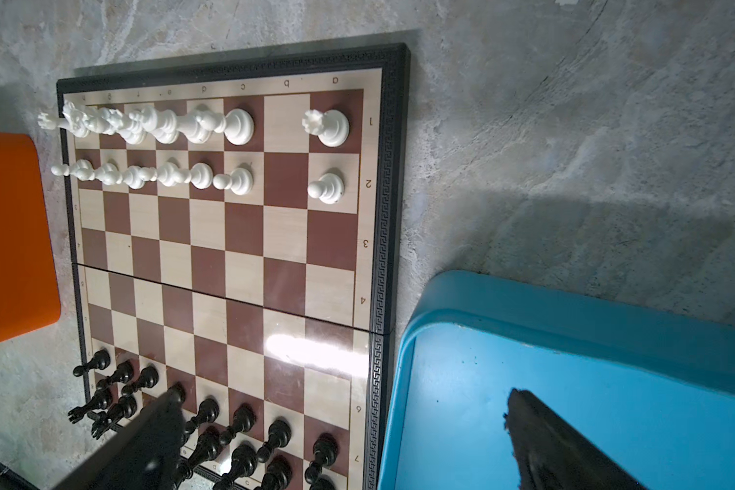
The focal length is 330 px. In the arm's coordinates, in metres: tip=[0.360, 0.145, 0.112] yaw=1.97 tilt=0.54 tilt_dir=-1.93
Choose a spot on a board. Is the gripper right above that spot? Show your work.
Board: pixel (240, 292)
Spot straight below the gripper: (412, 295)
Gap right in the picture ~ -0.112 m
Gap up in the picture ~ -0.008 m
Picture right, in the arm's axes = (cos(yaw), sin(yaw)) = (cos(1.97), sin(1.97)) = (-0.389, 0.921)
Picture up, in the arm's axes = (-sin(yaw), cos(yaw)) = (-0.921, -0.389)
Move = gap right * picture right + gap up * picture up = -0.112 * (-0.389, 0.921) + (-0.008) * (-0.921, -0.389) = (0.051, -0.100) m
Goal = tip + move = (0.360, 0.145) + (0.051, -0.100) = (0.411, 0.045) m
Distance to move = sqrt(0.051**2 + (-0.100)**2) = 0.112 m
Lined up (within 0.02 m)? 0.112 >= 0.02, so no
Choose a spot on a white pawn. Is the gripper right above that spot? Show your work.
White pawn: pixel (325, 188)
Spot straight below the gripper: (412, 295)
Gap right in the picture ~ -0.041 m
Gap up in the picture ~ 0.058 m
Picture right, in the arm's axes = (cos(yaw), sin(yaw)) = (cos(1.97), sin(1.97)) = (-0.389, 0.921)
Picture up, in the arm's axes = (-sin(yaw), cos(yaw)) = (-0.921, -0.389)
Move = gap right * picture right + gap up * picture up = -0.041 * (-0.389, 0.921) + 0.058 * (-0.921, -0.389) = (-0.037, -0.060) m
Goal = tip + move = (0.360, 0.145) + (-0.037, -0.060) = (0.323, 0.085) m
Distance to move = sqrt((-0.037)**2 + (-0.060)**2) = 0.070 m
Lined up (within 0.02 m)? 0.070 >= 0.02, so no
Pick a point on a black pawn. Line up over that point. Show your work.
Black pawn: pixel (279, 430)
Spot straight below the gripper: (412, 295)
Gap right in the picture ~ -0.082 m
Gap up in the picture ~ -0.090 m
Picture right, in the arm's axes = (cos(yaw), sin(yaw)) = (cos(1.97), sin(1.97)) = (-0.389, 0.921)
Picture up, in the arm's axes = (-sin(yaw), cos(yaw)) = (-0.921, -0.389)
Move = gap right * picture right + gap up * picture up = -0.082 * (-0.389, 0.921) + (-0.090) * (-0.921, -0.389) = (0.115, -0.041) m
Goal = tip + move = (0.360, 0.145) + (0.115, -0.041) = (0.475, 0.104) m
Distance to move = sqrt(0.115**2 + (-0.041)**2) = 0.122 m
Already lined up (within 0.02 m)? 0.122 >= 0.02, so no
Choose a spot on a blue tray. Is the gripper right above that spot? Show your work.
Blue tray: pixel (650, 404)
Spot straight below the gripper: (412, 295)
Gap right in the picture ~ 0.112 m
Gap up in the picture ~ -0.034 m
Picture right, in the arm's axes = (cos(yaw), sin(yaw)) = (cos(1.97), sin(1.97)) = (-0.389, 0.921)
Picture up, in the arm's axes = (-sin(yaw), cos(yaw)) = (-0.921, -0.389)
Move = gap right * picture right + gap up * picture up = 0.112 * (-0.389, 0.921) + (-0.034) * (-0.921, -0.389) = (-0.012, 0.116) m
Goal = tip + move = (0.360, 0.145) + (-0.012, 0.116) = (0.348, 0.261) m
Distance to move = sqrt((-0.012)**2 + 0.116**2) = 0.117 m
Lined up (within 0.02 m)? 0.117 >= 0.02, so no
